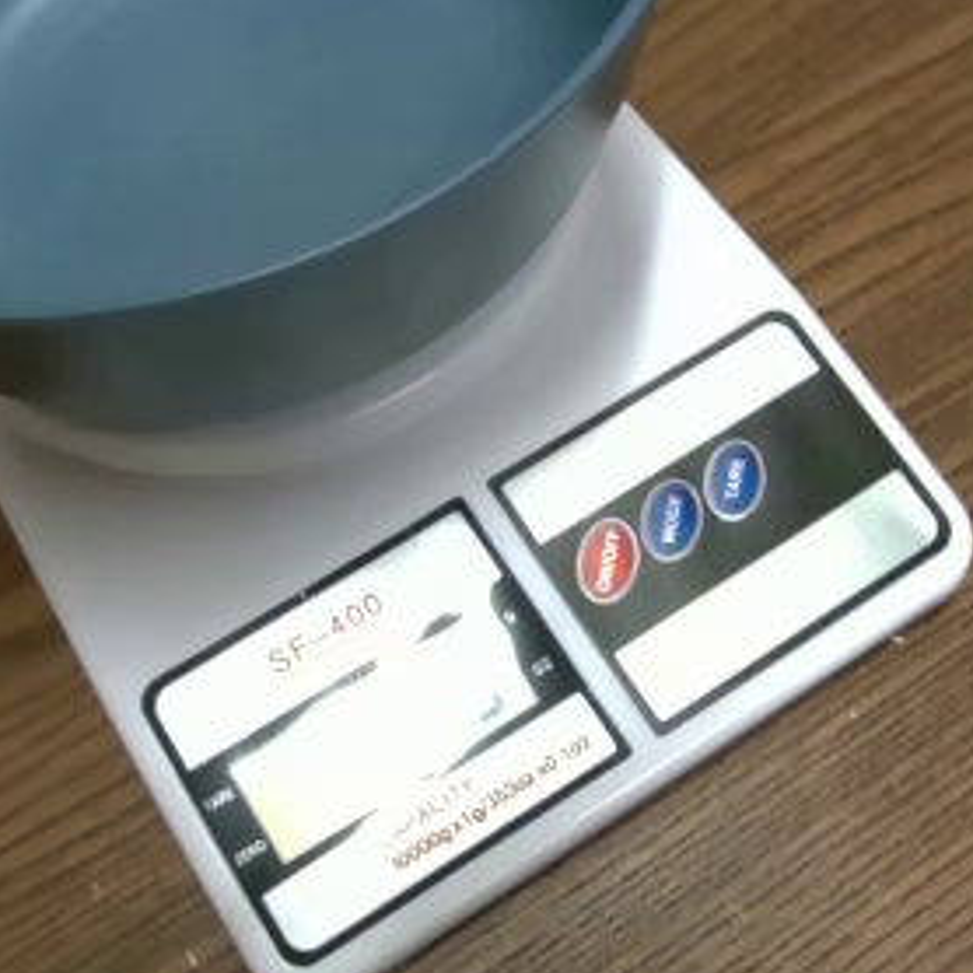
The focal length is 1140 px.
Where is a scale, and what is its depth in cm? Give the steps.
Location: (439, 600)
Opposite edges: (108, 709), (812, 313)
Size in the image = √((812 − 108)² + (709 − 313)²) = 808 px
Physical size ≈ 15.0 cm
Distance = focal length × physical size ÷ size in the image = 1140 × 15.0 ÷ 808 = 21.2 cm
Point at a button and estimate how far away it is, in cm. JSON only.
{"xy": [610, 544], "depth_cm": 20.7}
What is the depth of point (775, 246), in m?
0.252
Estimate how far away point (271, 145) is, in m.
0.224
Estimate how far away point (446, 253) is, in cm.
15.2
